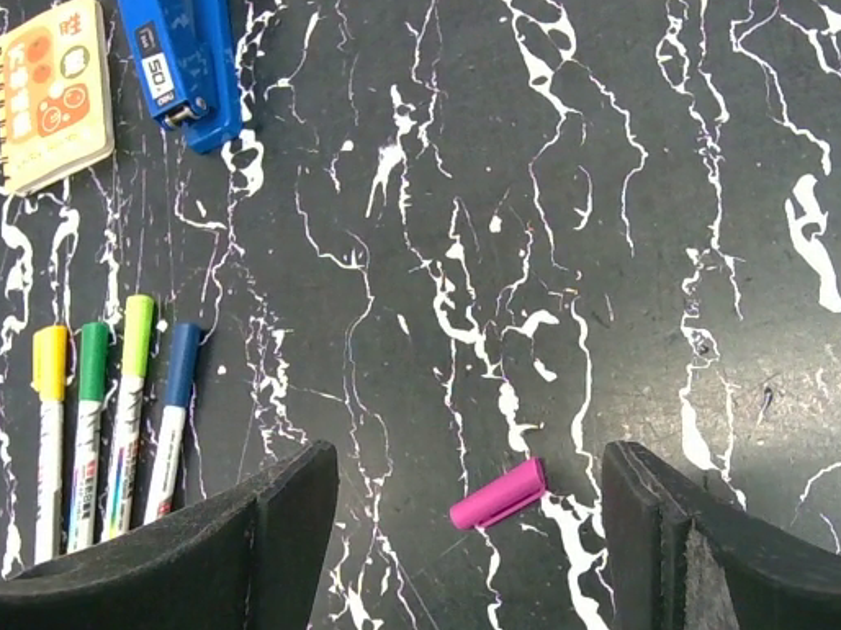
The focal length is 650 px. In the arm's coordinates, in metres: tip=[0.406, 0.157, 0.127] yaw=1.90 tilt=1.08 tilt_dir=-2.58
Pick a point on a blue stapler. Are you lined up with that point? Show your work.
Blue stapler: at (177, 22)
Where the gripper would land if lowered straight down: (585, 463)
Error right in the picture: about -0.189 m
Error up in the picture: about 0.215 m
Picture right, in the arm's axes = (cos(yaw), sin(yaw)) = (cos(1.90), sin(1.90)) = (-0.323, 0.946)
Picture up, in the arm's axes = (-sin(yaw), cos(yaw)) = (-0.946, -0.323)
Move = error right * picture right + error up * picture up = -0.189 * (-0.323, 0.946) + 0.215 * (-0.946, -0.323) = (-0.142, -0.248) m
Target = tip + move = (0.406, 0.157) + (-0.142, -0.248) = (0.264, -0.091) m
Distance to move = sqrt((-0.142)^2 + (-0.248)^2) = 0.286 m
Lined up (within 0.02 m)? 0.286 >= 0.02, so no
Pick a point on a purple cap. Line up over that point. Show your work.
Purple cap: at (496, 501)
Where the gripper would land if lowered straight down: (585, 463)
Error right in the picture: about -0.033 m
Error up in the picture: about -0.014 m
Picture right, in the arm's axes = (cos(yaw), sin(yaw)) = (cos(1.90), sin(1.90)) = (-0.323, 0.946)
Picture up, in the arm's axes = (-sin(yaw), cos(yaw)) = (-0.946, -0.323)
Move = error right * picture right + error up * picture up = -0.033 * (-0.323, 0.946) + (-0.014) * (-0.946, -0.323) = (0.024, -0.027) m
Target = tip + move = (0.406, 0.157) + (0.024, -0.027) = (0.430, 0.130) m
Distance to move = sqrt(0.024^2 + (-0.027)^2) = 0.036 m
Lined up already (within 0.02 m)? 0.036 >= 0.02, so no
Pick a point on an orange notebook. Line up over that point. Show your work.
Orange notebook: at (49, 63)
Where the gripper would land if lowered straight down: (585, 463)
Error right in the picture: about -0.311 m
Error up in the picture: about 0.235 m
Picture right, in the arm's axes = (cos(yaw), sin(yaw)) = (cos(1.90), sin(1.90)) = (-0.323, 0.946)
Picture up, in the arm's axes = (-sin(yaw), cos(yaw)) = (-0.946, -0.323)
Move = error right * picture right + error up * picture up = -0.311 * (-0.323, 0.946) + 0.235 * (-0.946, -0.323) = (-0.122, -0.370) m
Target = tip + move = (0.406, 0.157) + (-0.122, -0.370) = (0.284, -0.213) m
Distance to move = sqrt((-0.122)^2 + (-0.370)^2) = 0.390 m
Lined up already (within 0.02 m)? 0.390 >= 0.02, so no
